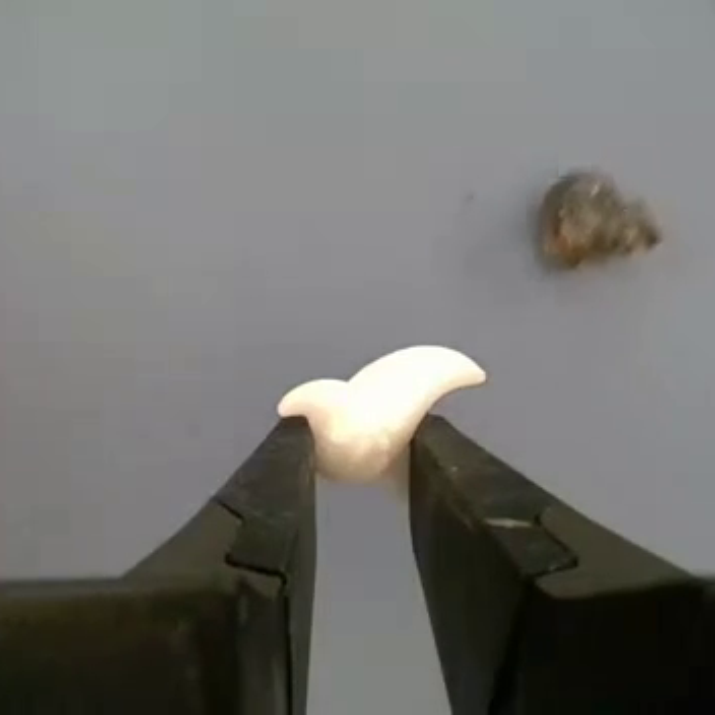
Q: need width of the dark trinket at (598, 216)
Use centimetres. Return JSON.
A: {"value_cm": 2.7}
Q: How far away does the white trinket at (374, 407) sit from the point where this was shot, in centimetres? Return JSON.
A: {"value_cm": 9.6}
